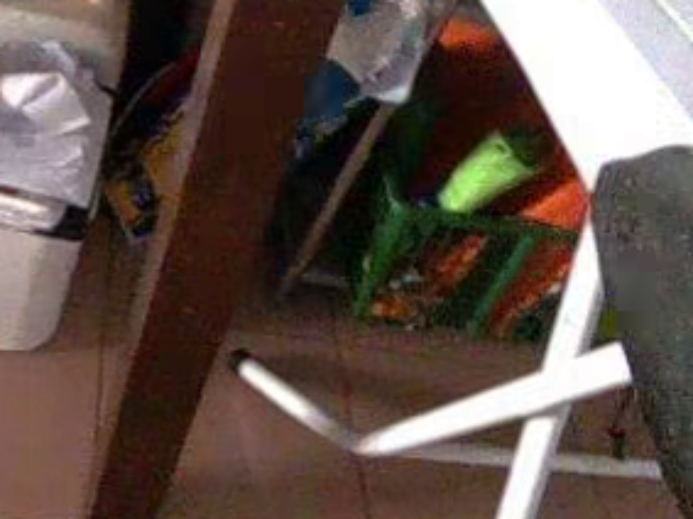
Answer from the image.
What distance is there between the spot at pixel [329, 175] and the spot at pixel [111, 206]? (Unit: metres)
Approximately 0.300 metres.
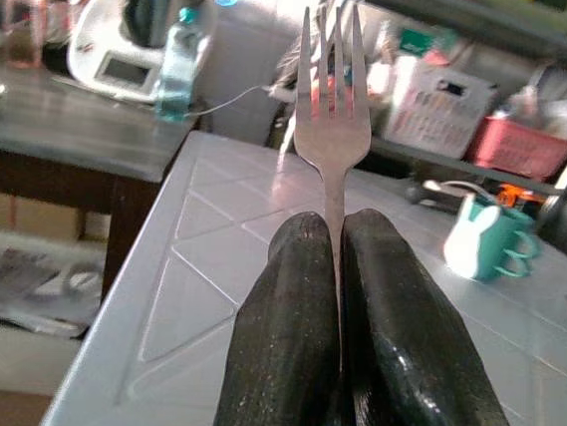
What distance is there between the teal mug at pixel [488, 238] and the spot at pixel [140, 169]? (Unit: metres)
Approximately 0.464 metres.
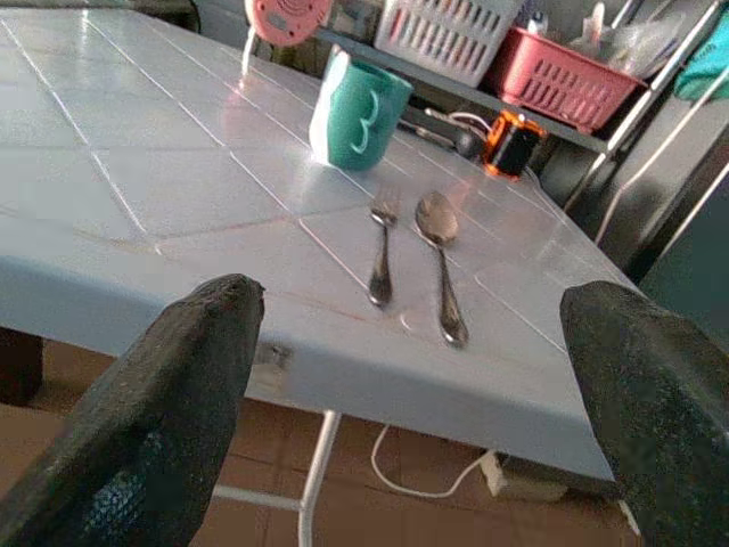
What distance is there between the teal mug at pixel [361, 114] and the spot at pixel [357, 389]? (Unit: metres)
Approximately 0.265 metres.
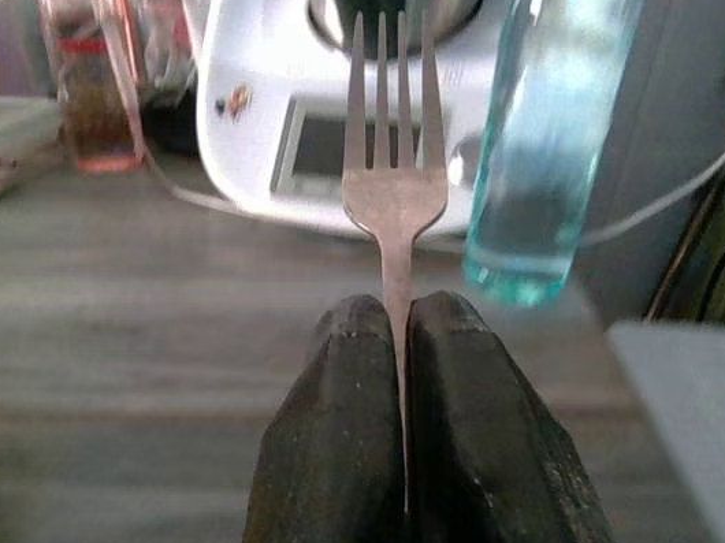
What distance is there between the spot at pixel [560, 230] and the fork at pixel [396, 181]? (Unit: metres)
Approximately 0.226 metres.
